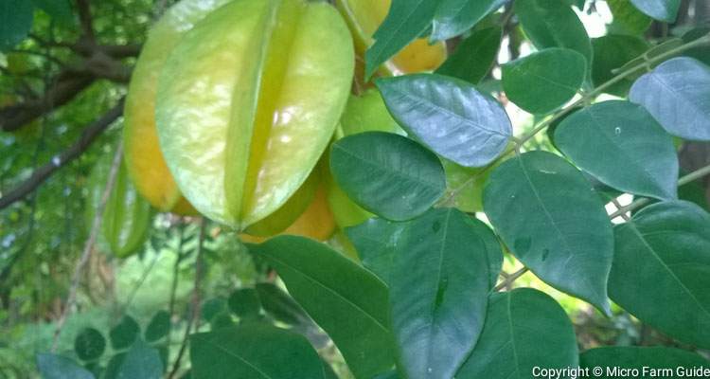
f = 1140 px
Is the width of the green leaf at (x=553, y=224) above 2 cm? yes
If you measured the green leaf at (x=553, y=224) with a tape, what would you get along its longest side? 7.5 cm
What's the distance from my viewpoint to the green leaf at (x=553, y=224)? 46.5 cm
